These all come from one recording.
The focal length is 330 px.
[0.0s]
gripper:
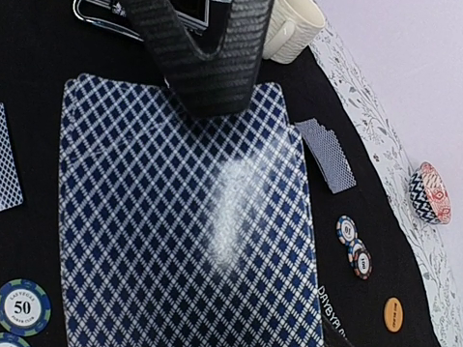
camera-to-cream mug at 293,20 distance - 394 mm
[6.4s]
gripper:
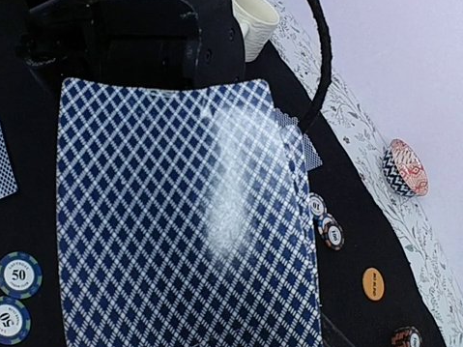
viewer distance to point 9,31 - 130 mm
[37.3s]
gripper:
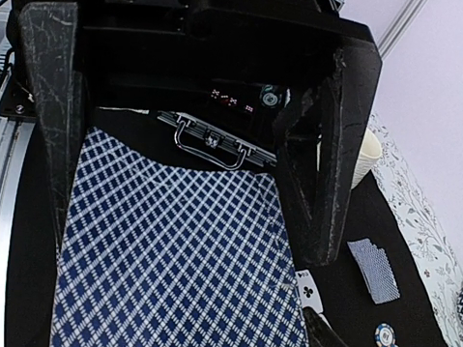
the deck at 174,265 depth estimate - 71 mm
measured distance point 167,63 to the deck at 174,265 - 77 mm
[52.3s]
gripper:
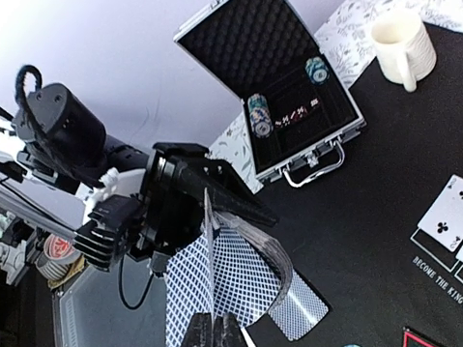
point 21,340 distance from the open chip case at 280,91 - 3766 mm
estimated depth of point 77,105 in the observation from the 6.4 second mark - 74 mm
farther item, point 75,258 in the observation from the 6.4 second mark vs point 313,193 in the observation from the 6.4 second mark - point 313,193 in the observation from the 6.4 second mark
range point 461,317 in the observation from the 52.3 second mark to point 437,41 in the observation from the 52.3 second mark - 437 mm
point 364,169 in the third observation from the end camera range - 553 mm
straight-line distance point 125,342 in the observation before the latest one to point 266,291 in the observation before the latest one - 36 mm
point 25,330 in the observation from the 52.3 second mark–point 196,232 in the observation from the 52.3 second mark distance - 3761 mm
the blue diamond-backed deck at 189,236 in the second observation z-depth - 73 mm
